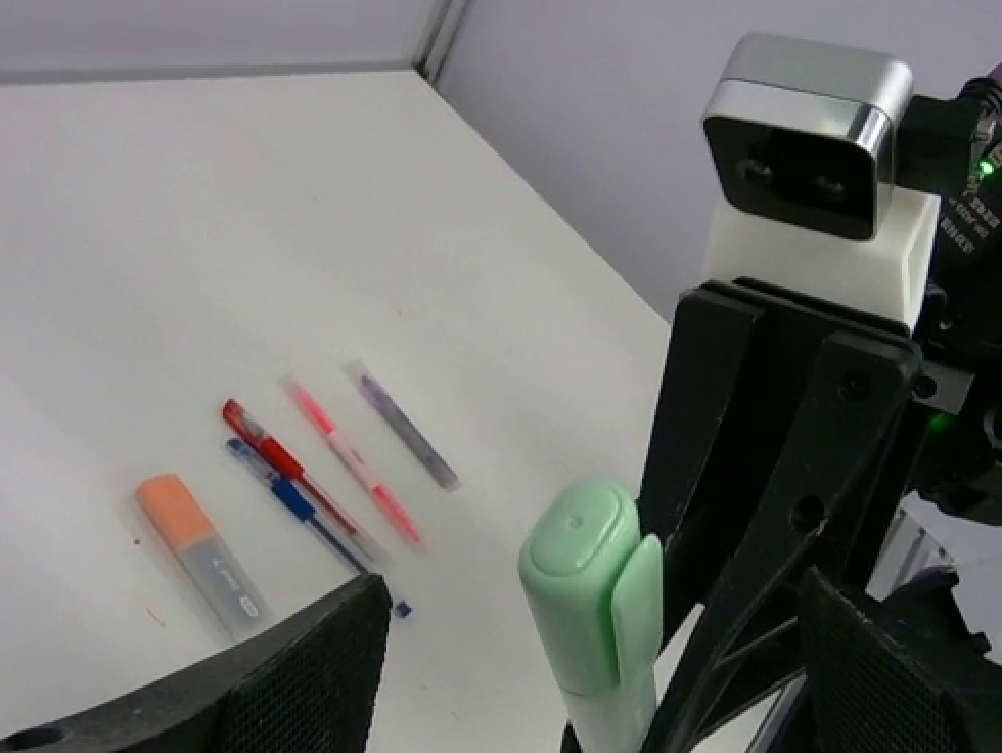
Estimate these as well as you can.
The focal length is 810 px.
[request] If a sensor reports each object's distance from the lens in meters, which reading would be lower, the mint green pen cap located at x=581, y=541 or the red pen located at x=250, y=432?
[reply] The mint green pen cap.
[request] To crop away whatever lies beyond the orange cap located at x=164, y=496, on the side opposite the mint green pen cap located at x=581, y=541, which edge of the image would you trim, left or right?
[reply] Left.
[request] Suppose the red pen located at x=250, y=432 is dragged straight away from the mint green pen cap located at x=581, y=541. Which way does it move in the camera's view, left or right?
[reply] Left.
[request] Which side of the red pen located at x=250, y=432 do I nudge, right or left, so it ends up farther from the middle of the image?
[reply] Right.
